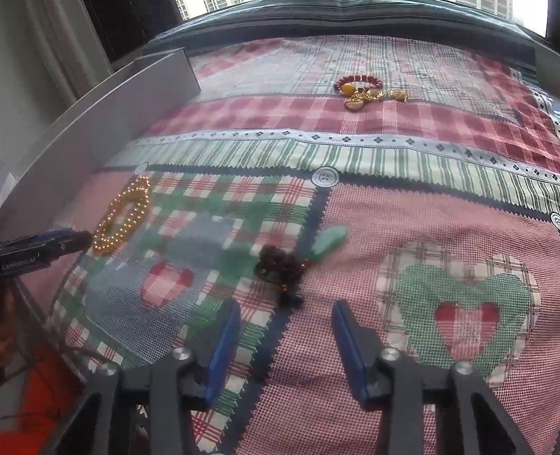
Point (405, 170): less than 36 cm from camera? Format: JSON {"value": true}
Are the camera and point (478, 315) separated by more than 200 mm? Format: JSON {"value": false}
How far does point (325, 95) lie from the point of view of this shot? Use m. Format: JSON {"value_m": 0.310}
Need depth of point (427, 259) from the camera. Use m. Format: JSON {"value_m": 0.152}
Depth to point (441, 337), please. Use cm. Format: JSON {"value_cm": 12.0}
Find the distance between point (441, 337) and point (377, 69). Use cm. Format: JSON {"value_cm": 39.7}
